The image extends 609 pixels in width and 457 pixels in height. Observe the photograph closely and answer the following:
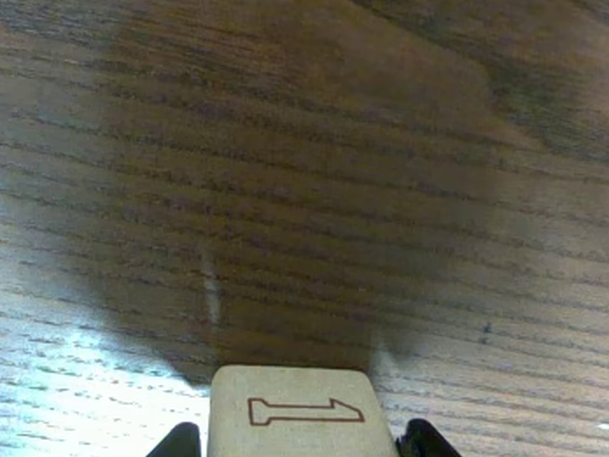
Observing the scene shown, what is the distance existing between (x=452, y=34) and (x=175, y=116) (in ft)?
0.151

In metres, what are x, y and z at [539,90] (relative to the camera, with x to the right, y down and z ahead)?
(0.039, -0.023, 0.097)

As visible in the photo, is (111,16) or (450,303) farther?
(450,303)

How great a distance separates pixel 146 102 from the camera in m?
0.089

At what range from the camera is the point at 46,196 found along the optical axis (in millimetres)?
91

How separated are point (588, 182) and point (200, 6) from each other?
0.073m

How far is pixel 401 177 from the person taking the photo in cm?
9.8

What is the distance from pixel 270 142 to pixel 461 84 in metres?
0.033

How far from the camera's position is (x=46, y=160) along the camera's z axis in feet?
0.294

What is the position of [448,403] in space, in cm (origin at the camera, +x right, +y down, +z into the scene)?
(2.9, 3.5, 11.3)

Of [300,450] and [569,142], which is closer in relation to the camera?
[300,450]

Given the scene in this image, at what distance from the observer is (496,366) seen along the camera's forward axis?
0.112 meters

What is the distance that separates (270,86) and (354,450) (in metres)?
0.057

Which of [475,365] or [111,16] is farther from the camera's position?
[475,365]

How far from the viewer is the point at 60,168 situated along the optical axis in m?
0.090

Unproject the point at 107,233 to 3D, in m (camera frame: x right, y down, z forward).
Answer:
(-0.033, 0.001, 0.094)

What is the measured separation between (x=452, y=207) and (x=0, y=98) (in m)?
0.075

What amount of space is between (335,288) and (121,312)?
0.038 meters

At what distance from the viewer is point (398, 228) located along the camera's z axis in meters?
0.101

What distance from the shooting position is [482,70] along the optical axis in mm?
95

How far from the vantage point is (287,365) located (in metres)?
0.106
